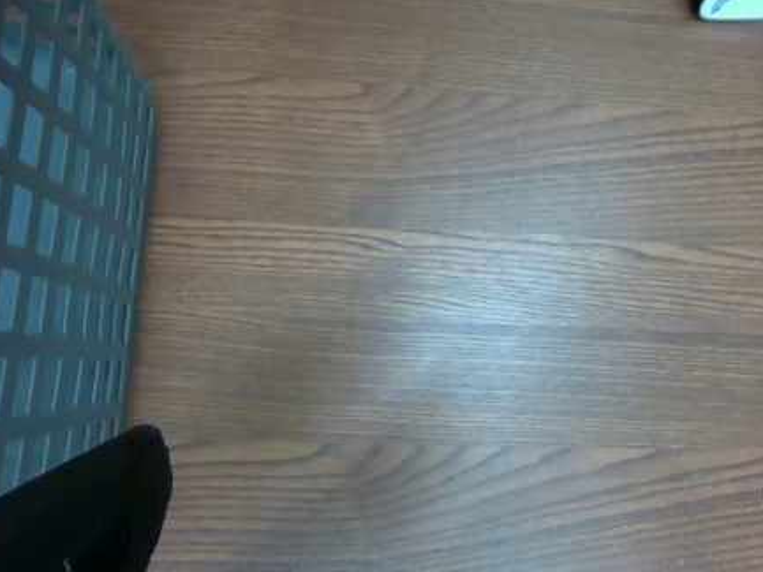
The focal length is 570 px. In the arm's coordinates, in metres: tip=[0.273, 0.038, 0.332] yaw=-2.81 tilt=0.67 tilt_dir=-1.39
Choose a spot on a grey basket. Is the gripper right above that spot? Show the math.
Grey basket: at (25, 139)
Where the gripper would land: (405, 396)
Error right in the image ≈ -0.174 m
Error up in the image ≈ 0.112 m
Image right, in the arm's axes = (cos(yaw), sin(yaw)) = (cos(-2.81), sin(-2.81)) = (-0.946, -0.326)
Image up, in the arm's axes = (-sin(yaw), cos(yaw)) = (0.326, -0.946)
Move = error right × image right + error up × image up = -0.174 × (-0.946, -0.326) + 0.112 × (0.326, -0.946) = (0.201, -0.049) m
Goal = tip + move = (0.273, 0.038) + (0.201, -0.049) = (0.474, -0.011) m
Distance to move = √(0.201² + (-0.049)²) = 0.207 m
Lined up (within 0.02 m)? 0.207 ≥ 0.02, so no
